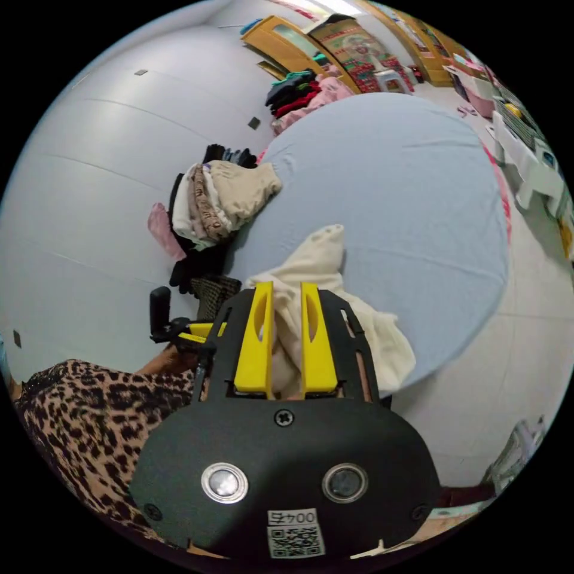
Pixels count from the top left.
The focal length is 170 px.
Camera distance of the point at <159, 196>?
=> Approx. 0.838 meters
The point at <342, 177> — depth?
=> Approx. 0.395 meters
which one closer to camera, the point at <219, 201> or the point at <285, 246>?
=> The point at <285, 246>
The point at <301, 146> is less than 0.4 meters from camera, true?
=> No
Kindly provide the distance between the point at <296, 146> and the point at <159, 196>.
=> Approx. 0.949 meters
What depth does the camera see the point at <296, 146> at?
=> Approx. 0.624 meters
